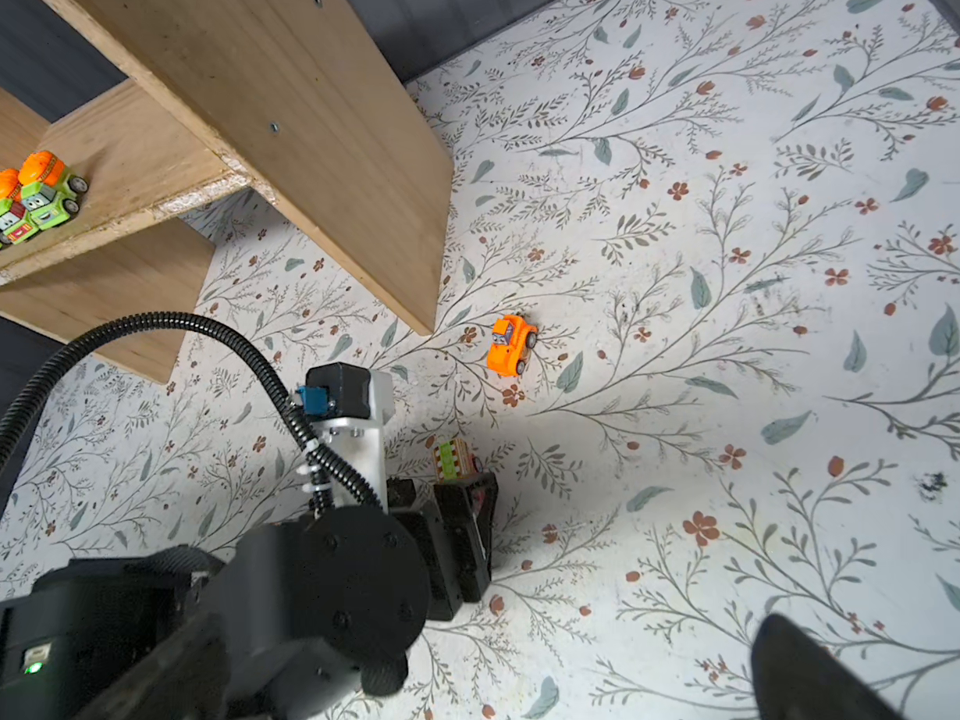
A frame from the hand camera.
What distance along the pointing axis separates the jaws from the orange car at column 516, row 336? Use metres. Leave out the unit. 0.312
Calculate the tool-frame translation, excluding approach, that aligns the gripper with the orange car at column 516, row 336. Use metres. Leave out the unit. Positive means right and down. 0.023, 0.096
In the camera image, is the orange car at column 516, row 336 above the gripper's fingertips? yes
